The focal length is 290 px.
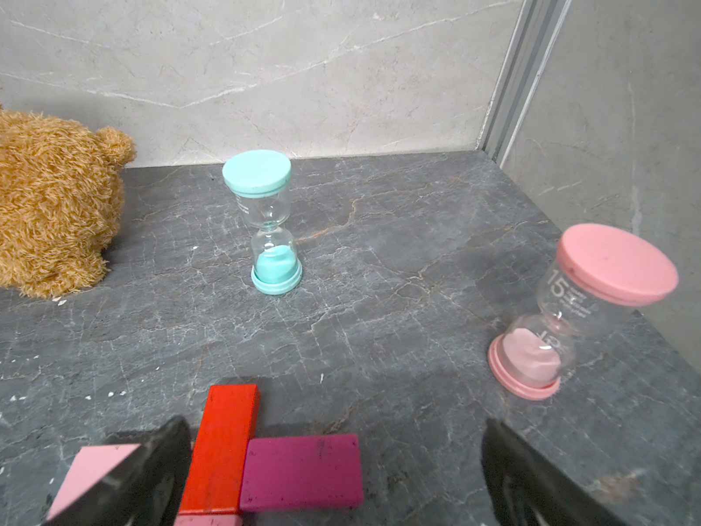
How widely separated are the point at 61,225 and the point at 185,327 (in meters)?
0.12

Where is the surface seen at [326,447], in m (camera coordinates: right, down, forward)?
(-0.013, 0.092, 0.157)

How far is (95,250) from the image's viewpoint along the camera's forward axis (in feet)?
0.80

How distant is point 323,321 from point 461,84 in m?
0.37

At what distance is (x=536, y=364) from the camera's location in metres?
0.18

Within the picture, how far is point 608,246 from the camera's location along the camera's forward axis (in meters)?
0.14

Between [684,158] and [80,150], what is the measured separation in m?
0.50

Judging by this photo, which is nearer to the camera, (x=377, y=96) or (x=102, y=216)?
(x=102, y=216)

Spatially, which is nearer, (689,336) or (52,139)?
(52,139)

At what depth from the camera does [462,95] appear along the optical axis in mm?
421

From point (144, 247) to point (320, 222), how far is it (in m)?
0.17

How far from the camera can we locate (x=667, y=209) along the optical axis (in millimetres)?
271

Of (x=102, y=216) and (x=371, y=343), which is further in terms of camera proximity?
(x=102, y=216)

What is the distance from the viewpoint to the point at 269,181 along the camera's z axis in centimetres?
18.0

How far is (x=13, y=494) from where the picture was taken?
0.487 ft

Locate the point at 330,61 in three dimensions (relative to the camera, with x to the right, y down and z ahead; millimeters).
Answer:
(-26, -235, 368)

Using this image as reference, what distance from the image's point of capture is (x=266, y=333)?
218 mm

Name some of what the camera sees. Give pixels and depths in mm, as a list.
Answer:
- magenta block (301, 471): 149 mm
- red block (224, 446): 155 mm
